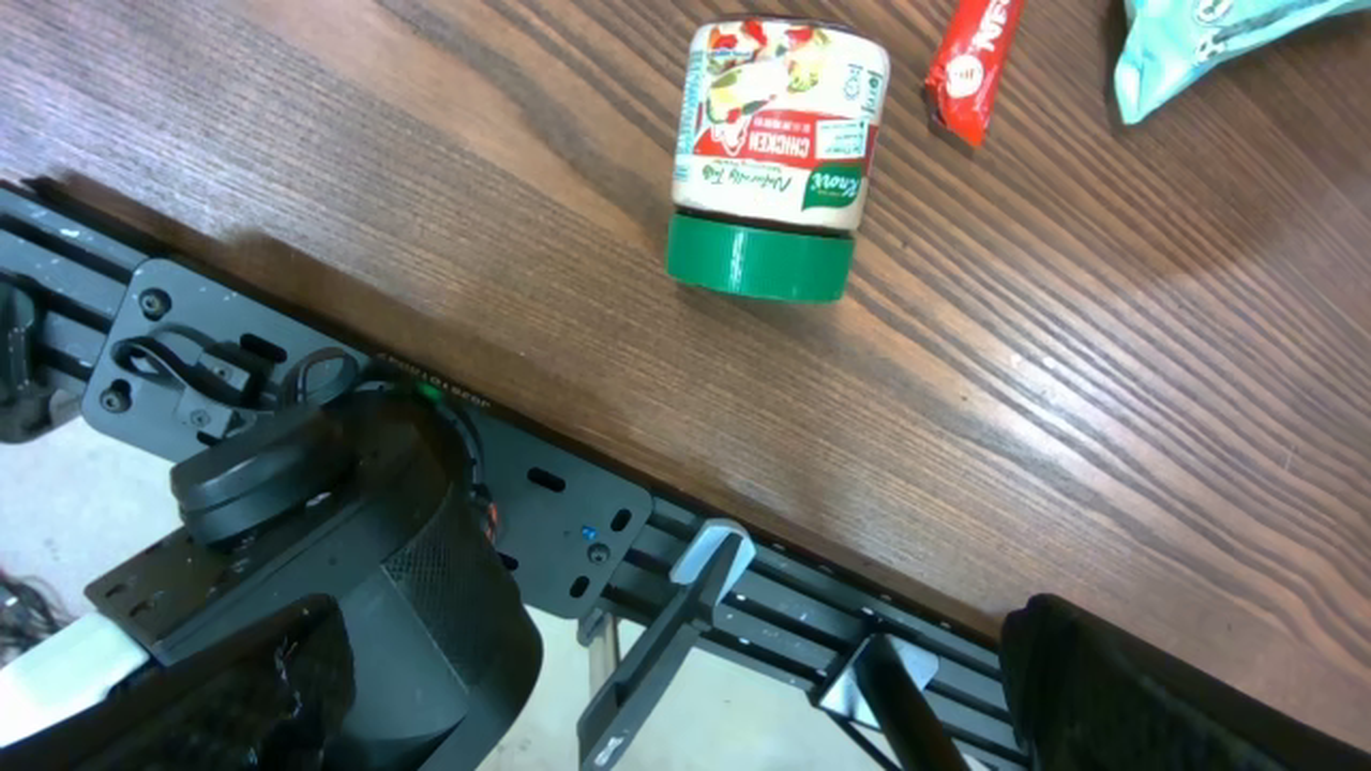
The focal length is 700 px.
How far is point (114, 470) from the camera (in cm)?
26.7
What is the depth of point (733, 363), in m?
0.301
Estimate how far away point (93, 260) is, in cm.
23.5
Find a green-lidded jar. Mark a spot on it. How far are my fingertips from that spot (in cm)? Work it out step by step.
Where the fingertips would meet: pixel (679, 633), depth ~ 9.5 cm
Green-lidded jar: pixel (787, 76), depth ~ 20.6 cm
Forward = object depth - fingertip depth = 20.6 - 9.5 = 11.1 cm
Right of the fingertips ~ 3.1 cm
Down from the fingertips ~ -12.7 cm
Total distance = sqrt(forward**2 + right**2 + down**2) = sqrt(11.1**2 + 3.1**2 + (-12.7)**2) = 17.1 cm
